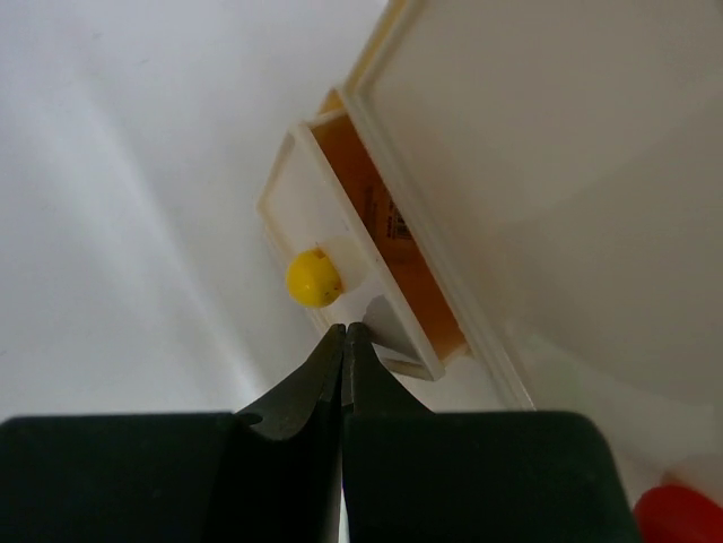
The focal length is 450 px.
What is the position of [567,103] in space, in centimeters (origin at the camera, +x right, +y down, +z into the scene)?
(2.8, -2.4, 6.2)

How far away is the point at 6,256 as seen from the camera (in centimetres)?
21.5

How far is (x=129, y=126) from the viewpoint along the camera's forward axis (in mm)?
242

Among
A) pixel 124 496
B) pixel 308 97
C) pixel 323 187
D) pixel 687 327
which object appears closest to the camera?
pixel 124 496

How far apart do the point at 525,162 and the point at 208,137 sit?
226 millimetres

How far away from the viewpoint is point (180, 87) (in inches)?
10.03

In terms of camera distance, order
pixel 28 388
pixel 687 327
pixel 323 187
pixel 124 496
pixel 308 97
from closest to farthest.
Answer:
pixel 124 496 < pixel 687 327 < pixel 323 187 < pixel 28 388 < pixel 308 97

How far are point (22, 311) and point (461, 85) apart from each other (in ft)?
0.77

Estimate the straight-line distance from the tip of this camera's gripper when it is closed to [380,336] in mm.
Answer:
17

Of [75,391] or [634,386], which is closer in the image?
[634,386]

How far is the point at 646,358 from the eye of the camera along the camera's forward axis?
0.238ft

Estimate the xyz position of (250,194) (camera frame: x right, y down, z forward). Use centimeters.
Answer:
(-6.7, -4.7, 26.2)

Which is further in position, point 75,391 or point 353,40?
point 353,40

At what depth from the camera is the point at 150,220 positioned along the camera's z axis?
9.46 inches

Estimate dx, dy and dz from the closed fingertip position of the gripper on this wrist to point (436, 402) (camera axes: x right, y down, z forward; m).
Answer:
(0.033, 0.030, 0.023)

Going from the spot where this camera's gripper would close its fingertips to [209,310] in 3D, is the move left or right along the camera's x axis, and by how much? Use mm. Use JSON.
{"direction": "left", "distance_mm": 80}

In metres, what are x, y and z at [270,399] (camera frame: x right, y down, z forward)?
(-0.018, 0.024, 0.084)

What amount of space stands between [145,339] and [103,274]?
4.0 centimetres

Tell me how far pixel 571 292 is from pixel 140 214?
0.23 metres

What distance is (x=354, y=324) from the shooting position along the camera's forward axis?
0.457 ft

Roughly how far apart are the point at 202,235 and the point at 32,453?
230 millimetres

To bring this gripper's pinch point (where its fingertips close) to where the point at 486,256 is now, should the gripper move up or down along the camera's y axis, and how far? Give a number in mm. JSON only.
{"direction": "up", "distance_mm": 23}

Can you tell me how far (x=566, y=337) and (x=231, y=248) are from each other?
205 millimetres

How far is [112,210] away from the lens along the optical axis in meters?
0.23

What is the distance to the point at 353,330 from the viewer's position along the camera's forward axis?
13.3 cm

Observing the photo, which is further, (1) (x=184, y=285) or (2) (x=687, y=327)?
(1) (x=184, y=285)

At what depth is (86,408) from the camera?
219mm
